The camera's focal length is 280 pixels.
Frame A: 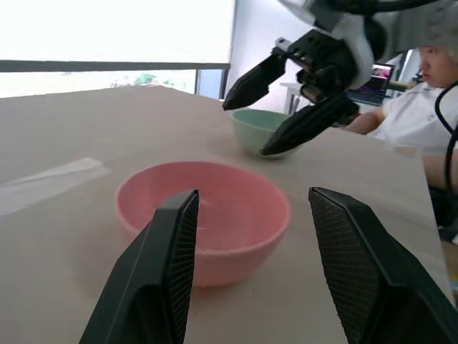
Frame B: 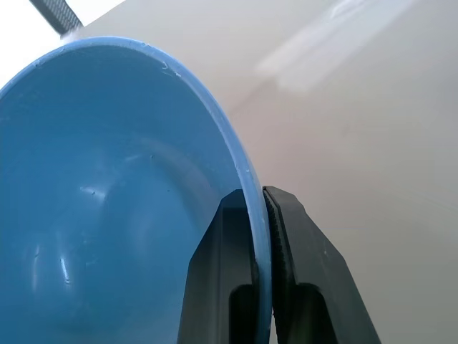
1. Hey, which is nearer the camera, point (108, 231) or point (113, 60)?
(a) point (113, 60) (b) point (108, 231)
a
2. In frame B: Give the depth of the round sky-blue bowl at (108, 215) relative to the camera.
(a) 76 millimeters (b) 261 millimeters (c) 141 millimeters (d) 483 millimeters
c
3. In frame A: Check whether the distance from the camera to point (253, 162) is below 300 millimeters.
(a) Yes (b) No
b
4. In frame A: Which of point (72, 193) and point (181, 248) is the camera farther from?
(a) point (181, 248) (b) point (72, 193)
b
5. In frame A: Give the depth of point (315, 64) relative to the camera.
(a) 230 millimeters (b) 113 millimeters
a
